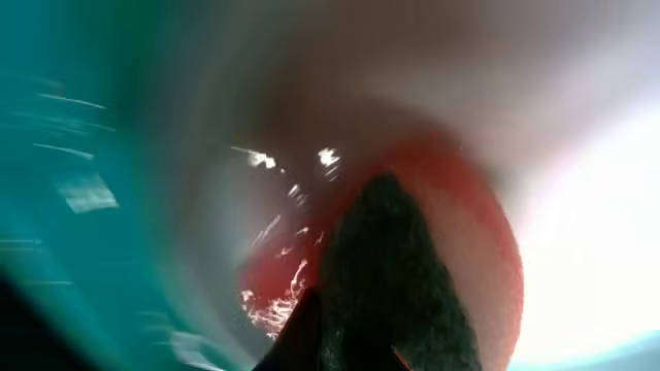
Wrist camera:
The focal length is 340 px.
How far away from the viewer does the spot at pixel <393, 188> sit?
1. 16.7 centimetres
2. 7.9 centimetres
2. 7.9 centimetres

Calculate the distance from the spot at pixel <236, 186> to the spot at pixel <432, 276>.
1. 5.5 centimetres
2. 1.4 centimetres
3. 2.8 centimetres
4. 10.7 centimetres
1. 5.5 centimetres

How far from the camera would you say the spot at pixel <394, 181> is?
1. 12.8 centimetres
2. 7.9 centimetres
2. 7.9 centimetres

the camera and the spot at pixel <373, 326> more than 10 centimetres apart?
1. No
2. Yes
1. No

